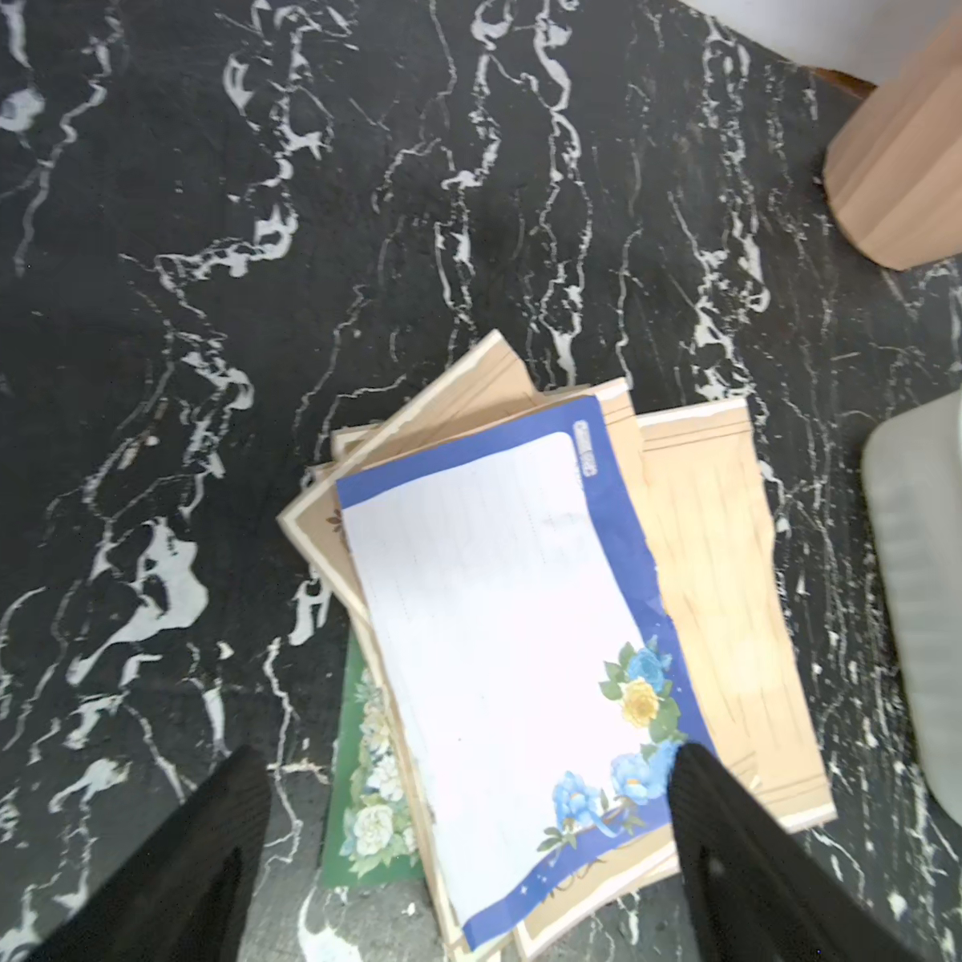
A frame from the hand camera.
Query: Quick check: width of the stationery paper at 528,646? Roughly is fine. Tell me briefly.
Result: In reality, the stationery paper at 528,646 is 122 mm wide.
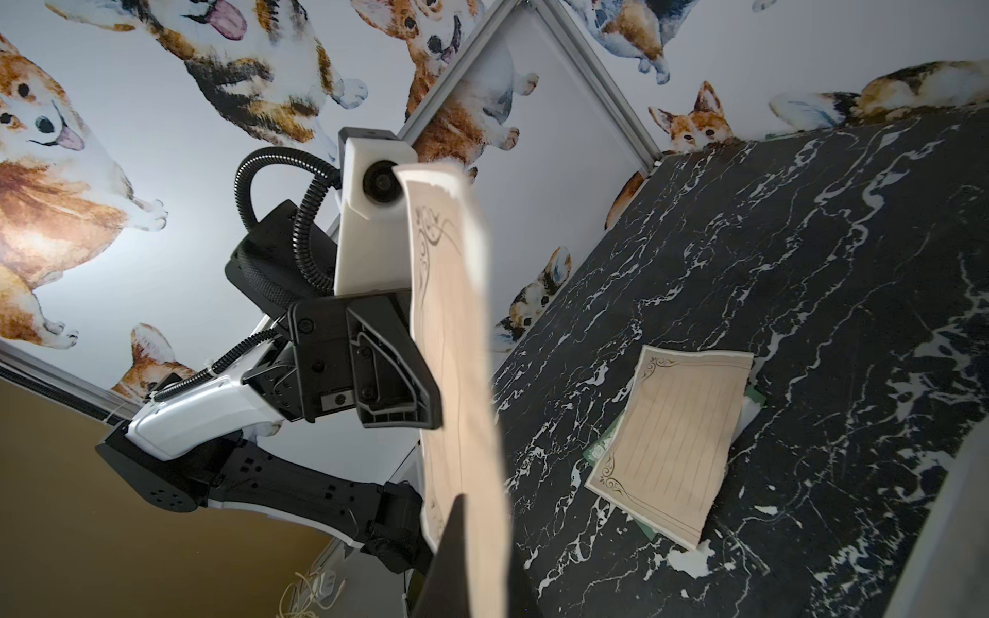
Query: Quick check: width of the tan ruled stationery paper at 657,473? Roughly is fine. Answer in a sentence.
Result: In reality, the tan ruled stationery paper at 657,473 is 114 mm wide.
